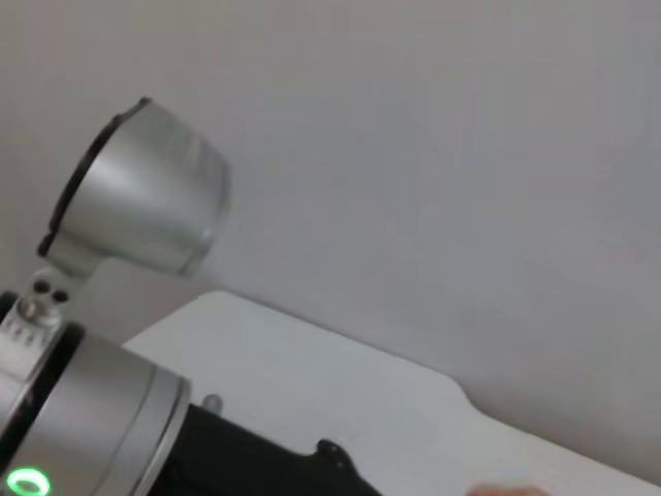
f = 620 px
(1) Which one is more distant from the lens: pixel (413,327) or pixel (622,422)?
Solution: Pixel (413,327)
(2) From the camera's point of view, which is nearer: pixel (501,150) or pixel (483,268)?
Solution: Pixel (501,150)
(3) pixel (577,79) vs pixel (570,267), which is further away
Solution: Pixel (570,267)
(4) What is the Euclidean distance between pixel (437,457) and pixel (577,79)? (in cm)
Solution: About 28.2 centimetres
